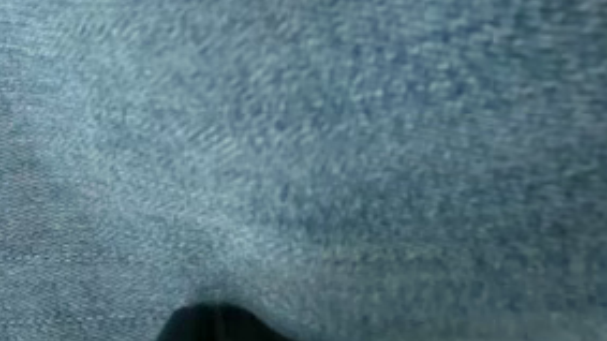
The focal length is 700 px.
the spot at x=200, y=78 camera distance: 8.0 centimeters
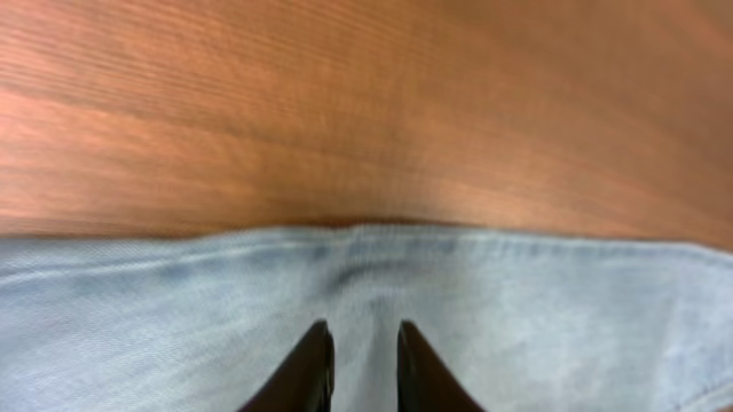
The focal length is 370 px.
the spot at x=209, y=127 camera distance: 12.6 centimeters
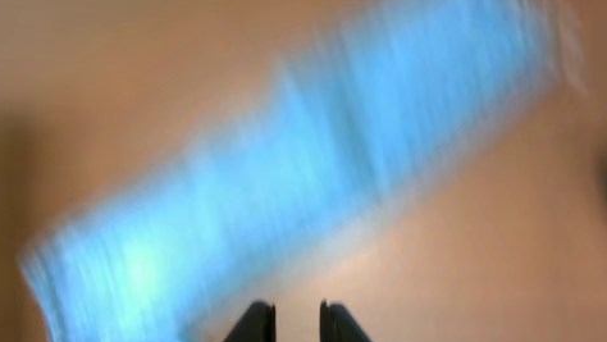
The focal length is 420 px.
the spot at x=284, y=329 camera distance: 46.3 centimeters
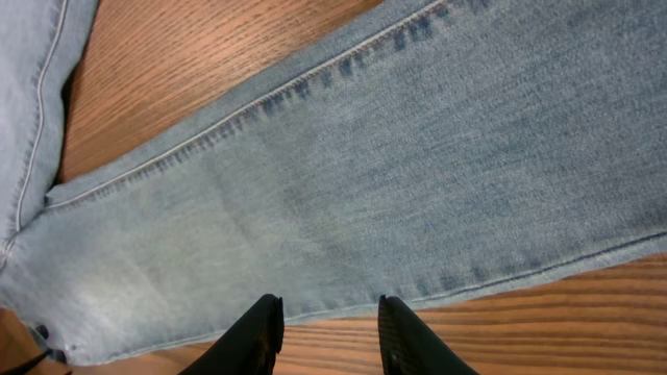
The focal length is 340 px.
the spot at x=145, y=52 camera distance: 22.0 centimeters
